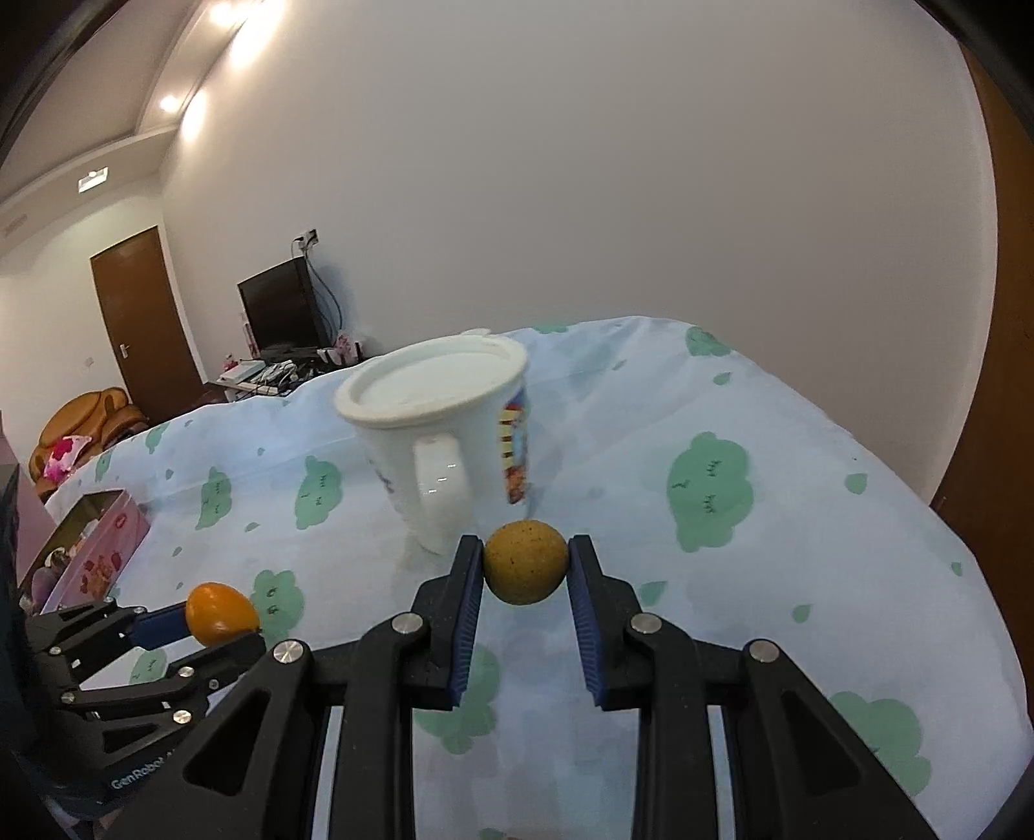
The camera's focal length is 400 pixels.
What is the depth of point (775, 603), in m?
0.124
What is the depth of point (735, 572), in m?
0.146
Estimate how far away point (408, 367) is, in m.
0.221
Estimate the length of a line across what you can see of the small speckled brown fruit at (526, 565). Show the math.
Real size ≈ 2.6 cm
Endpoints: (526, 519), (526, 605)
Size in pixels = 605 - 519 = 86 px
